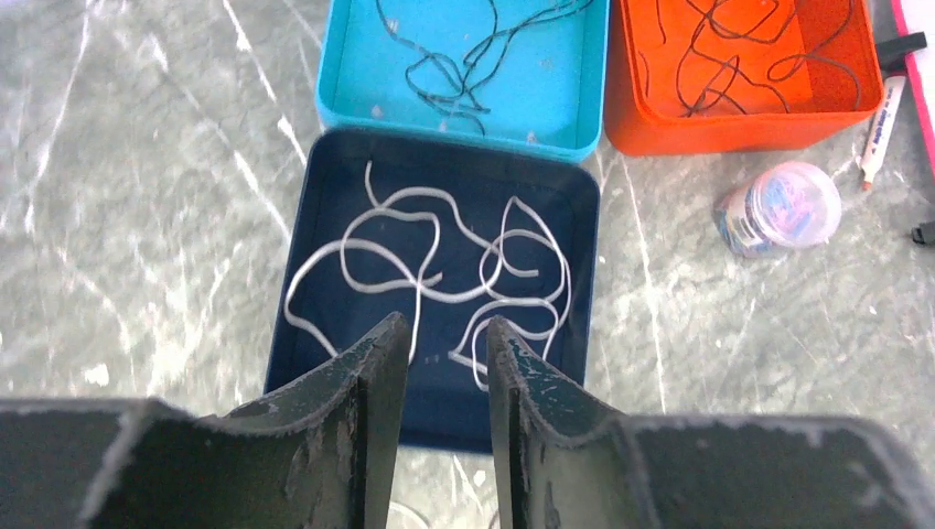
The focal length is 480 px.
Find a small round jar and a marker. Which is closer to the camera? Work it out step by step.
Small round jar: at (778, 207), depth ≈ 31.6 cm
Marker: at (879, 132), depth ≈ 38.4 cm
Compare the depths: 31.6 < 38.4
Closer: small round jar
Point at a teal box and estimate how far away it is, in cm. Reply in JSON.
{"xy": [551, 76], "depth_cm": 36.9}
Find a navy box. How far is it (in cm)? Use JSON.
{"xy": [331, 200], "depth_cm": 33.7}
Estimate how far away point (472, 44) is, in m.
0.366
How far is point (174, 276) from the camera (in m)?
0.321
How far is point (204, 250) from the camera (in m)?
0.326
